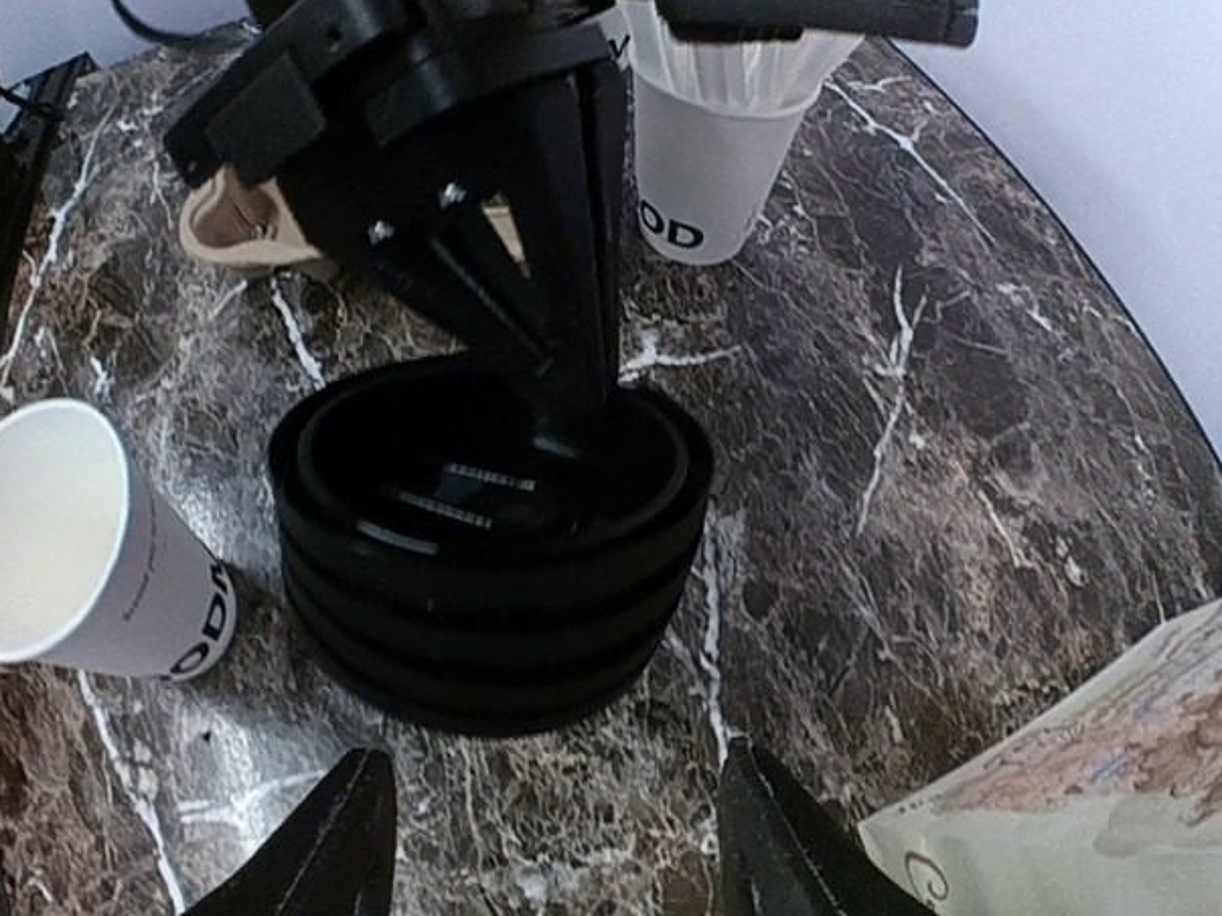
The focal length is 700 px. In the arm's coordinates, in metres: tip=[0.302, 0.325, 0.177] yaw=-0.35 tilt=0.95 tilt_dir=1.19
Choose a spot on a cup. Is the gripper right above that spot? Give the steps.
Cup: pixel (61, 562)
Spot straight below the gripper: (545, 784)
Gap right in the picture ≈ -0.152 m
Gap up in the picture ≈ 0.051 m
Picture right, in the arm's axes = (cos(yaw), sin(yaw)) = (cos(-0.35), sin(-0.35)) = (0.939, -0.343)
Picture up, in the arm's axes = (-sin(yaw), cos(yaw)) = (0.343, 0.939)
Move = gap right · picture right + gap up · picture up = -0.152 · (0.939, -0.343) + 0.051 · (0.343, 0.939) = (-0.125, 0.100) m
Goal = tip + move = (0.302, 0.325) + (-0.125, 0.100) = (0.177, 0.425) m
Length of the move = √((-0.125)² + 0.100²) = 0.160 m
Lined up (within 0.02 m)? 0.160 ≥ 0.02, so no
